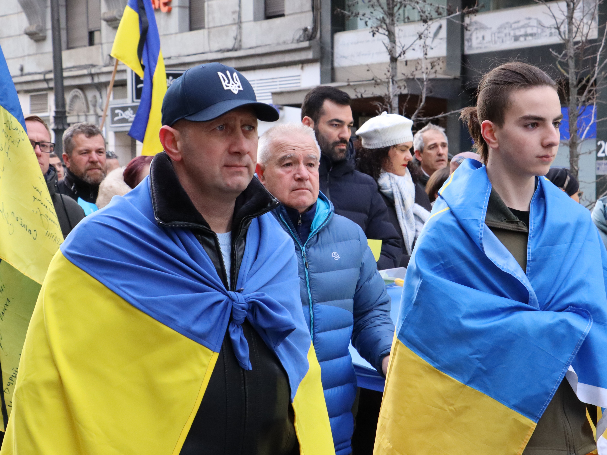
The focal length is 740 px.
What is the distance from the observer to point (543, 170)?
2.43 meters

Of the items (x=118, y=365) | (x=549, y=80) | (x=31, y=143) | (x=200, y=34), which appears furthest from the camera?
(x=200, y=34)

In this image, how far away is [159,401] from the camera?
204 cm

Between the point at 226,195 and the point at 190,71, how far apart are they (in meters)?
0.39

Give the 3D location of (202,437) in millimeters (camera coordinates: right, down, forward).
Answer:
(-282, 589, 2076)

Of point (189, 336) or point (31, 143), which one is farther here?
point (31, 143)

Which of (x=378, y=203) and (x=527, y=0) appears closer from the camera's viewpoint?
(x=378, y=203)

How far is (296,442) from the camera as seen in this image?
7.46ft

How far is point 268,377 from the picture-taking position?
2.17 m

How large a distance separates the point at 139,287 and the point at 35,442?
483 millimetres

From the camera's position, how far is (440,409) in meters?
2.41

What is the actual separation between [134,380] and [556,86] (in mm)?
1695

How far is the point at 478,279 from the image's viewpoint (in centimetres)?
240

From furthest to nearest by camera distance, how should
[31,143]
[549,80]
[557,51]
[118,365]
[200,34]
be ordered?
[200,34], [557,51], [31,143], [549,80], [118,365]

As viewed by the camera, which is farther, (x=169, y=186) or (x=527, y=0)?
(x=527, y=0)

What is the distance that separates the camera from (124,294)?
2.05 metres

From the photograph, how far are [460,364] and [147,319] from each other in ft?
3.31

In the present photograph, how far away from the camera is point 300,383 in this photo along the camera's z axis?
2273 millimetres

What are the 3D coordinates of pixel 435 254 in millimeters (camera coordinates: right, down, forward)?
(439, 89, 2449)

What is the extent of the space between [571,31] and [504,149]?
9311 millimetres

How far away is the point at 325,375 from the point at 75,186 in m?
4.26

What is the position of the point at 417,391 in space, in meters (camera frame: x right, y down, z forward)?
(0.38, 0.54, 2.45)

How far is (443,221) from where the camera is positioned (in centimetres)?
248
